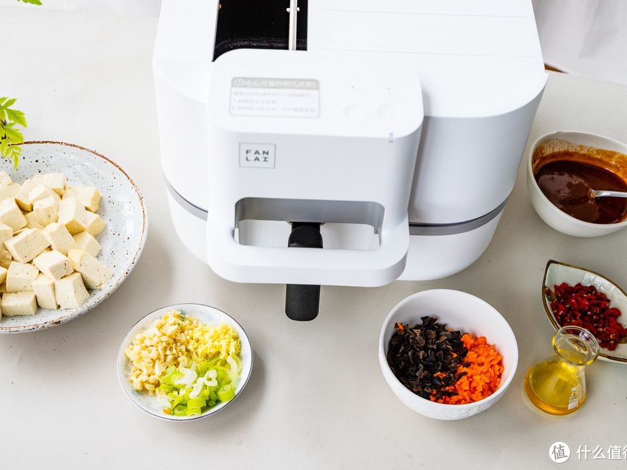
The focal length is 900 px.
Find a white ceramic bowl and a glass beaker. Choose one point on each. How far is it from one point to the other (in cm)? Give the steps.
White ceramic bowl: pixel (459, 320), depth ≈ 77.0 cm
Glass beaker: pixel (562, 372), depth ≈ 74.6 cm
Offset in the image plane ≈ 9.1 cm
Depth offset = 77.0 − 74.6 = 2.4 cm
Distance = √(offset in the image plane² + depth offset²) = √(9.1² + 2.4²) = 9.4 cm
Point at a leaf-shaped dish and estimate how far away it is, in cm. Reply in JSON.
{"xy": [616, 300], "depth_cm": 78.9}
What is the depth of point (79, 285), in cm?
76.5
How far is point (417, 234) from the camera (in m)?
0.74
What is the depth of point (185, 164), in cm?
70.3
